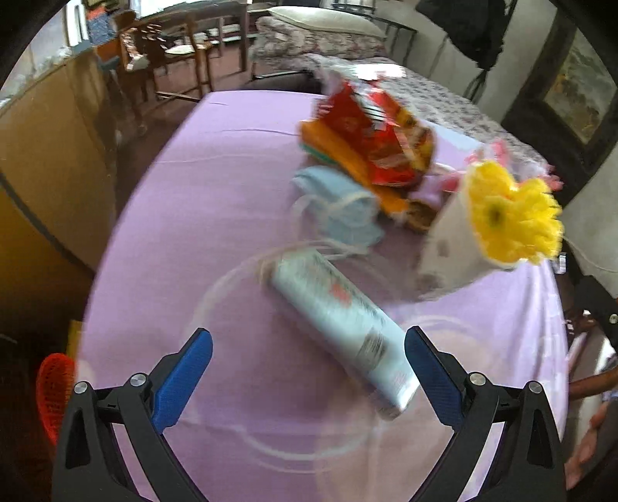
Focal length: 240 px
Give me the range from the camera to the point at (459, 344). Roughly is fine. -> about 140 millimeters
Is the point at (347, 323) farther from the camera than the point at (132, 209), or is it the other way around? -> the point at (132, 209)
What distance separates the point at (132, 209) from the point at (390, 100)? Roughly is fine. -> about 229 millimeters
